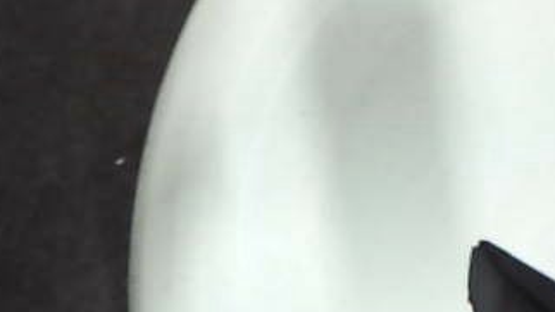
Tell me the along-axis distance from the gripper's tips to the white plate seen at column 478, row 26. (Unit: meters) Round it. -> Still 0.06 meters.
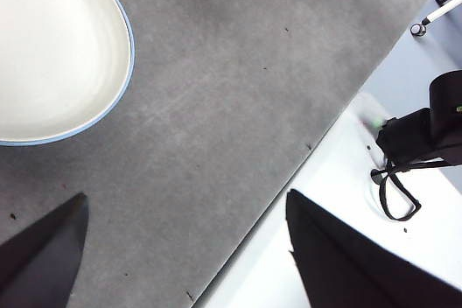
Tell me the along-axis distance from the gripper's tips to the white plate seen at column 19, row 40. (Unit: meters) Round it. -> Still 0.20 meters.
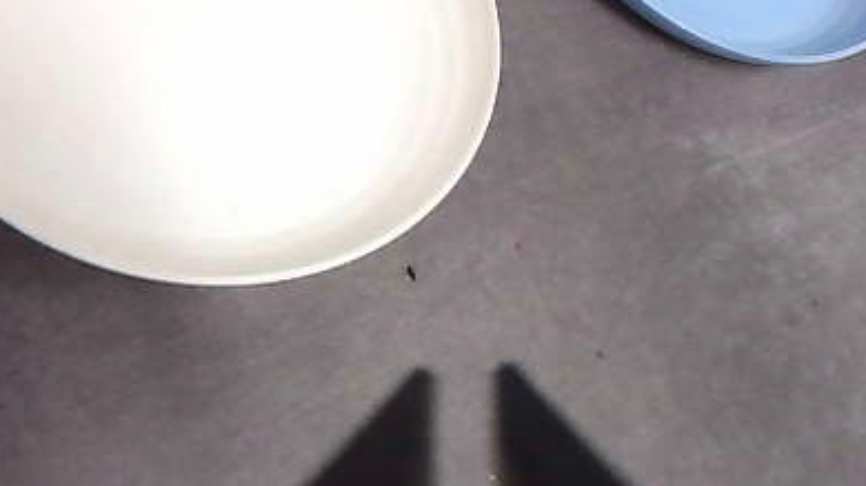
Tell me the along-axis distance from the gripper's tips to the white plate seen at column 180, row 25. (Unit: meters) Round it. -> Still 0.24 meters.
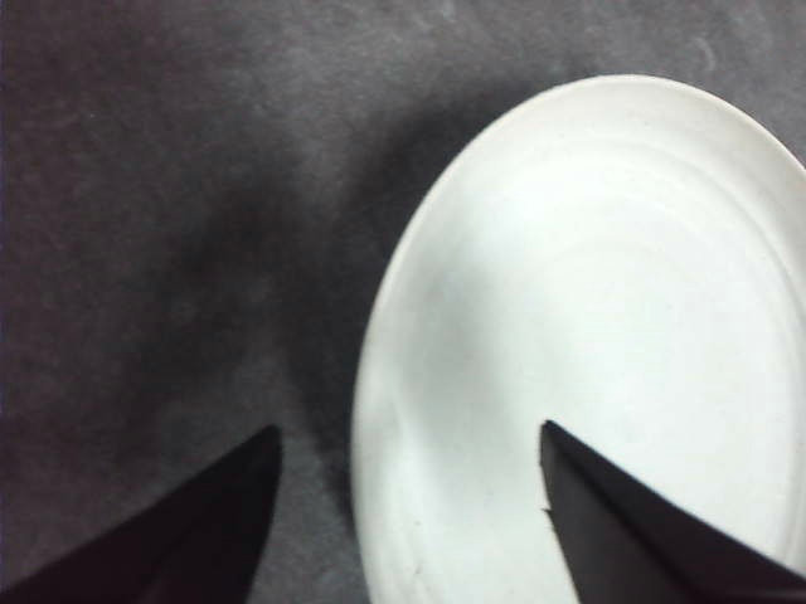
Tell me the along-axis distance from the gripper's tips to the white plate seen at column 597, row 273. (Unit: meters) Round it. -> Still 0.08 meters.
